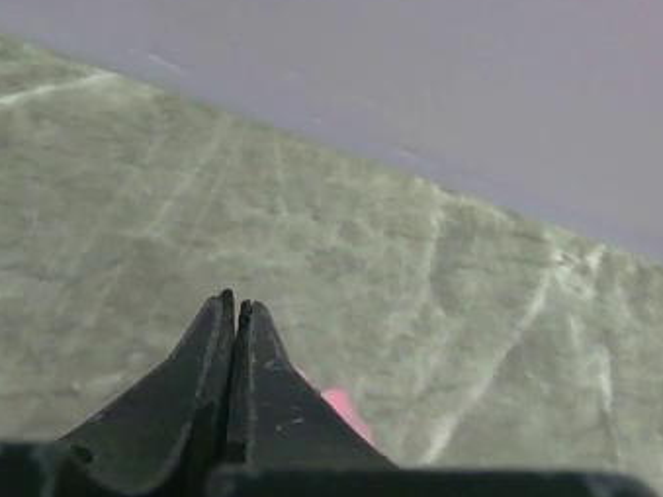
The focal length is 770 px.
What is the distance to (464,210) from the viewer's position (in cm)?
36.9

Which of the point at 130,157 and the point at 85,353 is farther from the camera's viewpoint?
the point at 130,157

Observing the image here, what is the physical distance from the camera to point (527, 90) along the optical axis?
0.313m

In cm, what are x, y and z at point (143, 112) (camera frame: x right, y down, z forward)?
(-7.4, -5.4, 29.7)

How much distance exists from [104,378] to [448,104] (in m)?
0.177

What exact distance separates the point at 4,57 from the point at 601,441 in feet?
1.011

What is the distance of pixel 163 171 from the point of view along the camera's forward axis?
29.4 centimetres

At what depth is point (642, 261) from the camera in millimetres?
425

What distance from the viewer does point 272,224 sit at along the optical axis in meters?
0.312

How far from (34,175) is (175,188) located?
5.3 cm

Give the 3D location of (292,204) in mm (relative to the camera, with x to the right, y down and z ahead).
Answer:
(-17, -18, 320)

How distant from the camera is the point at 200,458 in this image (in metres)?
0.075

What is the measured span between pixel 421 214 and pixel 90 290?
158 millimetres

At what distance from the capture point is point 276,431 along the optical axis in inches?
3.31

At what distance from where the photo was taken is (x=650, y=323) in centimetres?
41.2

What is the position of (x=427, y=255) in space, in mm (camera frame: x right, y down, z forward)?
(42, 3, 349)

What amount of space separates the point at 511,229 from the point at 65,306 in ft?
0.718

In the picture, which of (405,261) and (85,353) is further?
(405,261)

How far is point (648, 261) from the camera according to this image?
1.404 feet

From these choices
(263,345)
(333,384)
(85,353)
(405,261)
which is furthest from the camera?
(405,261)

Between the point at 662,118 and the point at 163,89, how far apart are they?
0.206 metres

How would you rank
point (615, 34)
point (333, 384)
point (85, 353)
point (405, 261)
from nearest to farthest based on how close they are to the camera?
point (85, 353), point (615, 34), point (333, 384), point (405, 261)

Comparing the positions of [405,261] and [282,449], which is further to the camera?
[405,261]
